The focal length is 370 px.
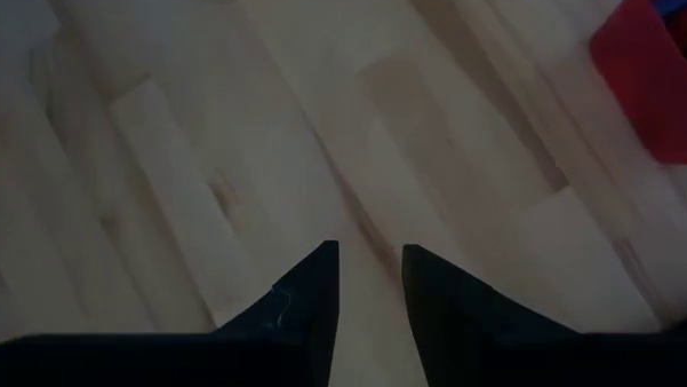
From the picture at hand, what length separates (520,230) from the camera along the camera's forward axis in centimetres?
26.8

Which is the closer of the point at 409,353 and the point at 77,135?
the point at 409,353

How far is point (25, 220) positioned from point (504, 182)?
0.377m

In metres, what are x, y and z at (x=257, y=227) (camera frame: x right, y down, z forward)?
(-0.065, 0.026, 0.282)

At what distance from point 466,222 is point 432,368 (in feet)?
0.658

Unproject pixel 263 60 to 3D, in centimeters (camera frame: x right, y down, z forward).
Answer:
(-6.3, -10.4, 29.0)

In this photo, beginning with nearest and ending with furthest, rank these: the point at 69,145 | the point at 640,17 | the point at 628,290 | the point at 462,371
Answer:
the point at 462,371 < the point at 640,17 < the point at 628,290 < the point at 69,145

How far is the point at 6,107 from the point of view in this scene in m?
0.304

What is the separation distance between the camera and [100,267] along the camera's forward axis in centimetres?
29.0

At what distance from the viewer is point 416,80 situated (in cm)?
28.0

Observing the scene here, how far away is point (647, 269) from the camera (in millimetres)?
260

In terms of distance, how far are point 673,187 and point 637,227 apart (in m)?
0.038

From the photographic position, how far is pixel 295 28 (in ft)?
0.951

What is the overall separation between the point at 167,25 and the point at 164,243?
0.175 metres

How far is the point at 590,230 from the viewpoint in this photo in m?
0.265

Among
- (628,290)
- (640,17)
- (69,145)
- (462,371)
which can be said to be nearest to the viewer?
(462,371)

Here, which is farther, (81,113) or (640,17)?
(81,113)

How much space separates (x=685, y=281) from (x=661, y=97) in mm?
129

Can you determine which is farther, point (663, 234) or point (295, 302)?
point (663, 234)

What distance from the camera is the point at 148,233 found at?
288 millimetres

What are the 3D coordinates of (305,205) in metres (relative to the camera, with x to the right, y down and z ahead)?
(-0.029, 0.009, 0.281)

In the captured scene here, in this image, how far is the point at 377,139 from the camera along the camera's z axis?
280 millimetres

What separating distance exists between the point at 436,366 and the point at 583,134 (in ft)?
0.837
